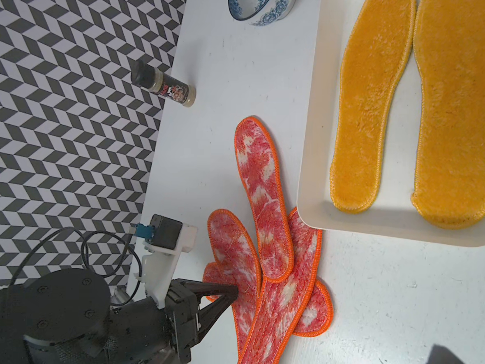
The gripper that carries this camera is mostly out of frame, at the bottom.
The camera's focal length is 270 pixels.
**The yellow insole near (379, 42): how do the jaws need to move on all three axes to get there?**
Right by 9.9cm, up by 9.8cm, forward by 26.3cm

**Say whether the arm needs to shift left or right to align with the shallow white box near (393, 219).**
Right

**Measured only along the gripper's pointing direction, how far away from the fingertips is the shallow white box near (393, 219)?**
16.6cm

